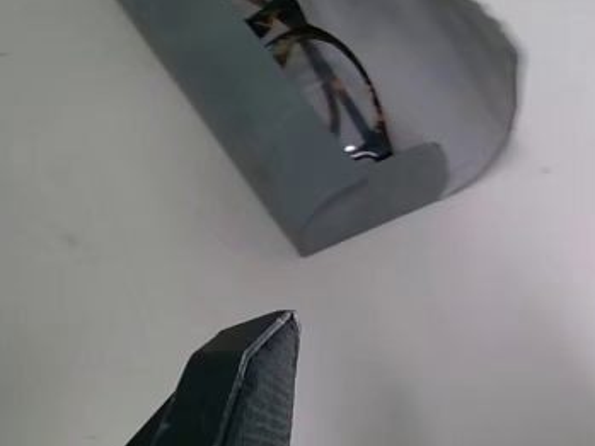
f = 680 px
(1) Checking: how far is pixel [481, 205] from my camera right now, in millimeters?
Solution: 218 millimeters
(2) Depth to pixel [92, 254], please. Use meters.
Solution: 0.194 meters
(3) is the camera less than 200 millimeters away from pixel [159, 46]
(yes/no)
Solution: no
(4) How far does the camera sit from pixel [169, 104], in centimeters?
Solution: 23.4 centimeters
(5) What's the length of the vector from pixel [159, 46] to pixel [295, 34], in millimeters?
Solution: 46 millimeters
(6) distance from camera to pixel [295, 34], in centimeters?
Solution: 24.6 centimeters
